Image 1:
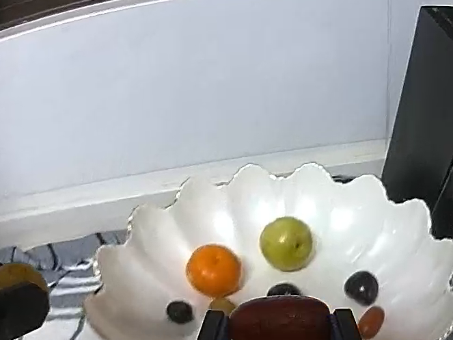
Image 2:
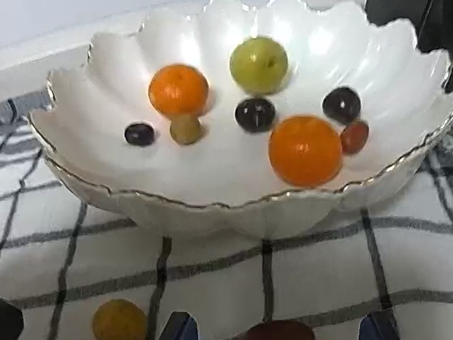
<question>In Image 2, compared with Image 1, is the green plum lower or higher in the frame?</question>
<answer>Higher</answer>
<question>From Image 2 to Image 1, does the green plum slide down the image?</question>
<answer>Yes</answer>
